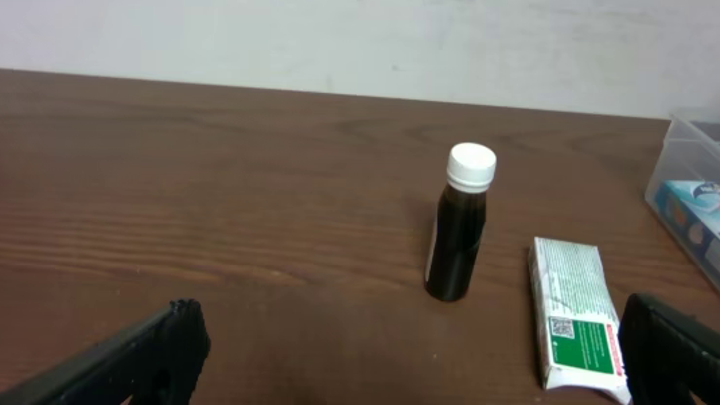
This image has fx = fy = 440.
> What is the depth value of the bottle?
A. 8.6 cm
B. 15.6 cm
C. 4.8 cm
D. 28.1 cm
D
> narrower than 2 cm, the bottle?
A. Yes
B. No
B
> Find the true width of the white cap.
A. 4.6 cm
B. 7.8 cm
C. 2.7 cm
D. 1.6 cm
C
